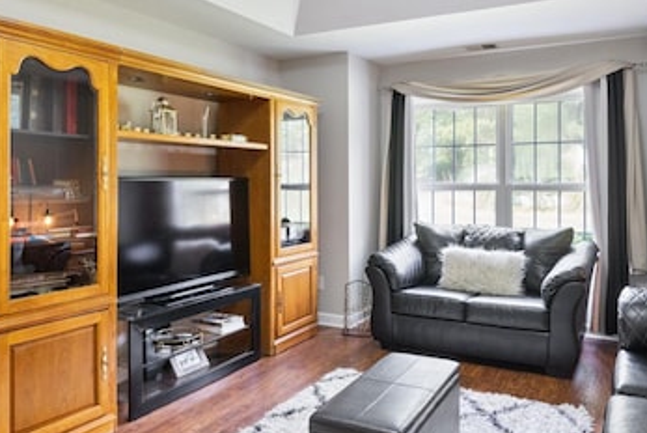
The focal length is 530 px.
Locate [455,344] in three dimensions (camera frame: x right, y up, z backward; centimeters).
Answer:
(93, -88, -368)

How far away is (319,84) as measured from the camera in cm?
466

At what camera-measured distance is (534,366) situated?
3425mm

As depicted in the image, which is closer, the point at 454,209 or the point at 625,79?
the point at 625,79

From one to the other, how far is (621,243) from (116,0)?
392 centimetres

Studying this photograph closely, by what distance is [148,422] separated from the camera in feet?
10.1

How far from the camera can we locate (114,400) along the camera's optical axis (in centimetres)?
298

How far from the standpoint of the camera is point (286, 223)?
4193mm

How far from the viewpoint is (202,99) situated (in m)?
4.05

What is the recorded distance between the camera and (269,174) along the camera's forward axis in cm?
401

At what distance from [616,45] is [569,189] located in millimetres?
1210

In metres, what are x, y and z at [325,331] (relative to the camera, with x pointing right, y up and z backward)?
(0.04, -0.95, -4.62)

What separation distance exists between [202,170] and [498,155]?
8.23 ft

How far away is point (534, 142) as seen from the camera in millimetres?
4407

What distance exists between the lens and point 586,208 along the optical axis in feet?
13.7

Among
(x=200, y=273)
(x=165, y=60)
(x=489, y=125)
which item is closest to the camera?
(x=165, y=60)

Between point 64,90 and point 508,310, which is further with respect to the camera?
point 508,310

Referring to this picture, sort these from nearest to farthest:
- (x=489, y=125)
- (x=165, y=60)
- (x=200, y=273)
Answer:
(x=165, y=60) → (x=200, y=273) → (x=489, y=125)

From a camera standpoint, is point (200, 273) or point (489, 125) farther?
point (489, 125)

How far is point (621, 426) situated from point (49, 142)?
2.69m

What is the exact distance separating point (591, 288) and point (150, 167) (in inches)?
133

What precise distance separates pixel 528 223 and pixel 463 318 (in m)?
1.37

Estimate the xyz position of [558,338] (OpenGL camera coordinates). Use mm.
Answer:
(1501, -773, -3287)
